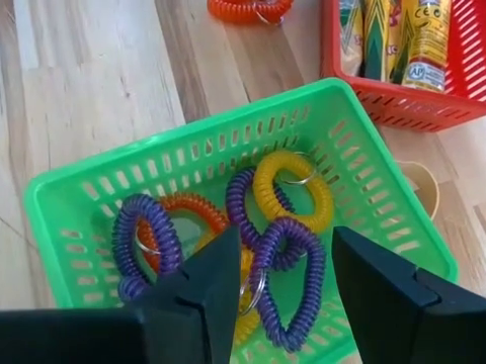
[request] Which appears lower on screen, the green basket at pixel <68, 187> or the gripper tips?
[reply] The gripper tips.
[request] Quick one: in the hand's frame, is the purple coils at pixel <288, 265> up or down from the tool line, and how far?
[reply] Down 4 cm.
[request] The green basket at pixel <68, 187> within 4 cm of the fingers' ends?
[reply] Nope.
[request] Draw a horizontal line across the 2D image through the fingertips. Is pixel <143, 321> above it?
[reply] Nope.
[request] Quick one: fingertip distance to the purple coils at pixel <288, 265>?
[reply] 7 cm.
